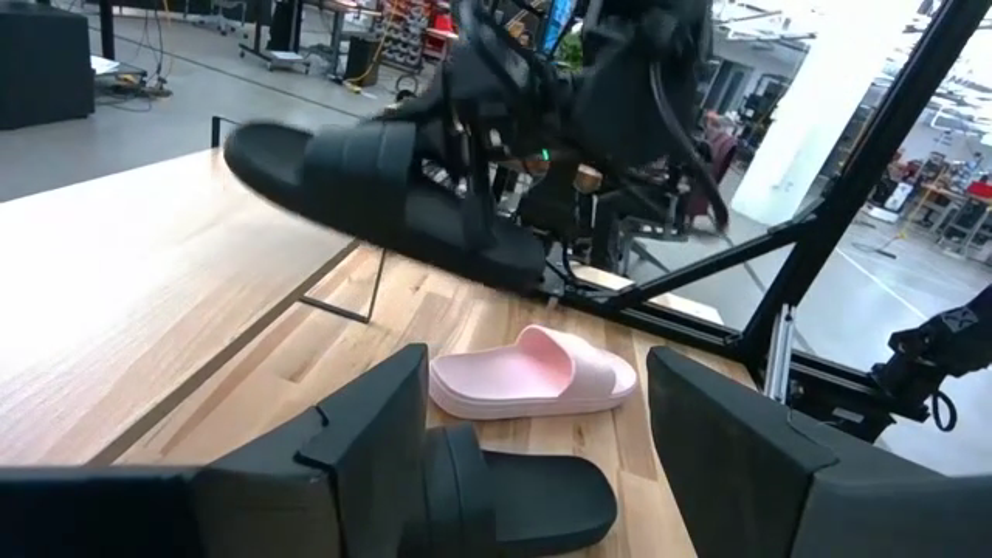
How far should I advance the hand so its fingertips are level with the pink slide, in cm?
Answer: The pink slide is 38.0 cm ahead.
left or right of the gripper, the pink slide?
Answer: Right, as far as I can tell.
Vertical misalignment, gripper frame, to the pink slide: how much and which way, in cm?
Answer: Roughly 22.2 cm down.
